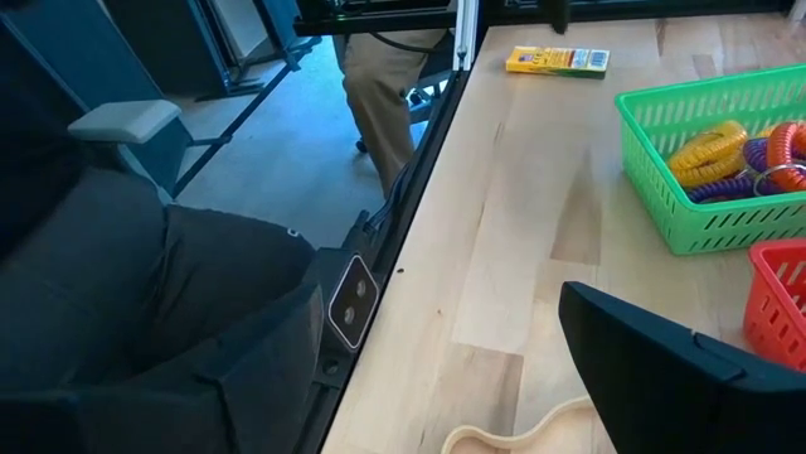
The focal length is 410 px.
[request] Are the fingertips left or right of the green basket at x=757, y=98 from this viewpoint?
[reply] left
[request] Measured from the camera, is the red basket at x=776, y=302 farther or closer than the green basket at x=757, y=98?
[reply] closer
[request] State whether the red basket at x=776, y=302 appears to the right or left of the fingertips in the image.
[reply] right
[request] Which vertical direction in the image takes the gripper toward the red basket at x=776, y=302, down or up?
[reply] down
